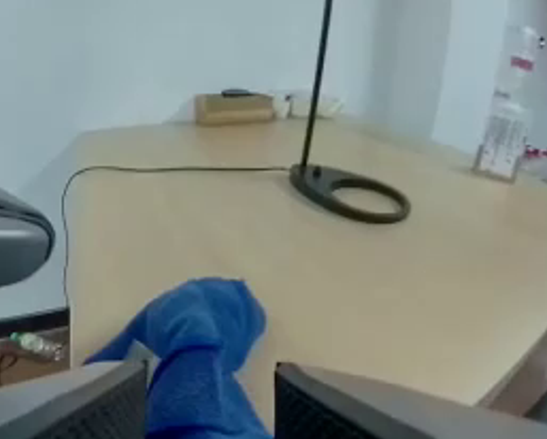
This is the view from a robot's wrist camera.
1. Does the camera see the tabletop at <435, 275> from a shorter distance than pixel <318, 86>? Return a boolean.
true
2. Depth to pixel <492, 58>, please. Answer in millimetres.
1329 millimetres
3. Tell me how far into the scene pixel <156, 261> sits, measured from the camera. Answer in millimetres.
337 millimetres
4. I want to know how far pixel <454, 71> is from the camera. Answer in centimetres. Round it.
123 centimetres
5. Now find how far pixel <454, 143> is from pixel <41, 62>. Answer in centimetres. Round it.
166 centimetres
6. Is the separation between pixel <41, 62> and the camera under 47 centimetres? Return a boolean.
false
